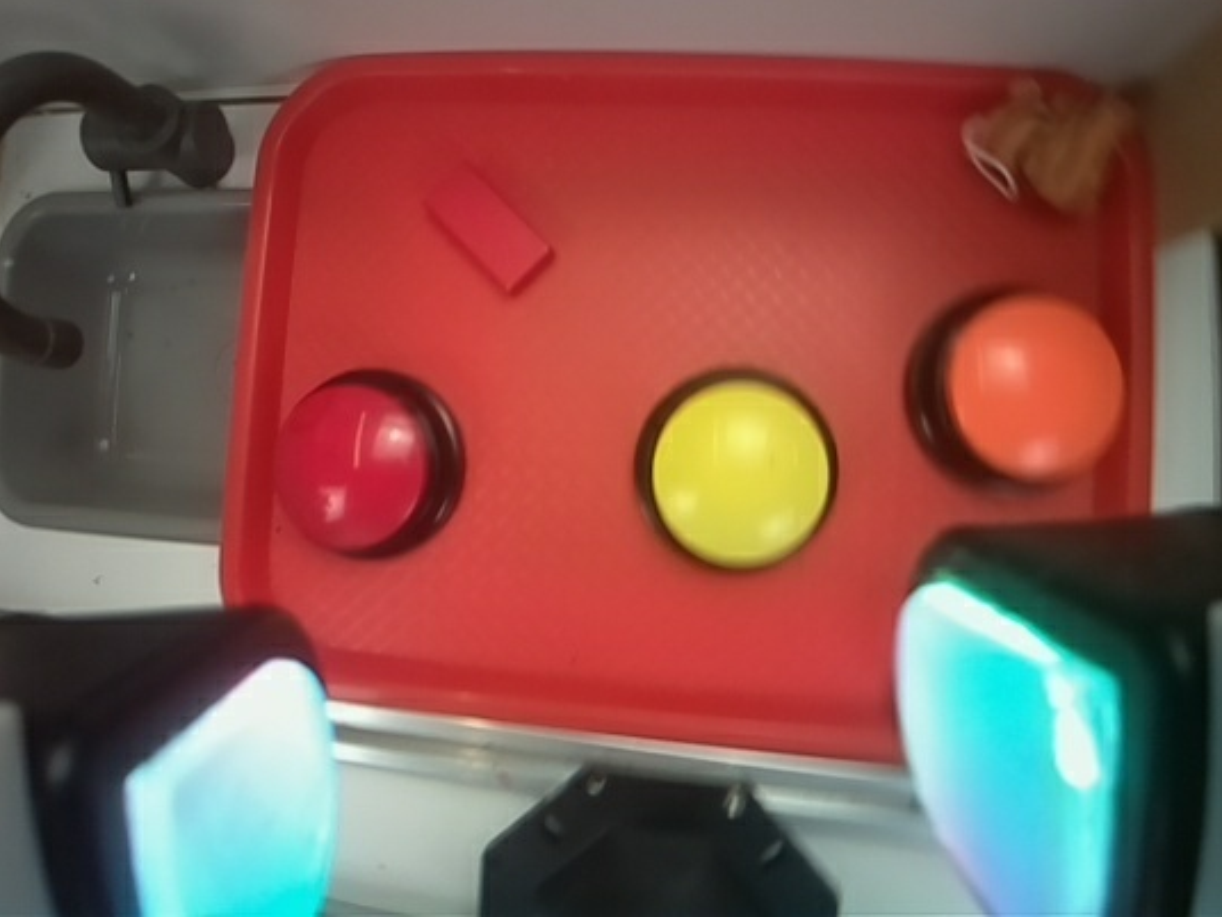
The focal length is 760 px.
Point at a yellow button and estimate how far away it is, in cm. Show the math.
Location: (739, 468)
Opposite edges: (667, 399), (807, 540)
Apparent size = √((807 − 667)² + (540 − 399)²) = 199 px
Actual size ≈ 8.1 cm
Distance from the camera = focal length × actual size / apparent size = 760 × 8.1 / 199 = 30.9 cm
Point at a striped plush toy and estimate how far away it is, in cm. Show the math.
Location: (1043, 142)
Opposite edges: (965, 122), (1116, 158)
Apparent size = √((1116 − 965)² + (158 − 122)²) = 155 px
Actual size ≈ 6.4 cm
Distance from the camera = focal length × actual size / apparent size = 760 × 6.4 / 155 = 31.4 cm
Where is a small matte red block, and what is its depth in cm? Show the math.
Location: (491, 231)
Opposite edges: (464, 249), (510, 204)
Apparent size = √((510 − 464)² + (249 − 204)²) = 64 px
Actual size ≈ 2.9 cm
Distance from the camera = focal length × actual size / apparent size = 760 × 2.9 / 64 = 34.4 cm
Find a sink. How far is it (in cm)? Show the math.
Location: (110, 372)
Opposite edges: (93, 532), (124, 205)
Apparent size = √((124 − 93)² + (532 − 205)²) = 328 px
Actual size ≈ 16.7 cm
Distance from the camera = focal length × actual size / apparent size = 760 × 16.7 / 328 = 38.7 cm
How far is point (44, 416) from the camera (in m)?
0.37
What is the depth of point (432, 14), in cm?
32.4
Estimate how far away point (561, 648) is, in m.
0.33
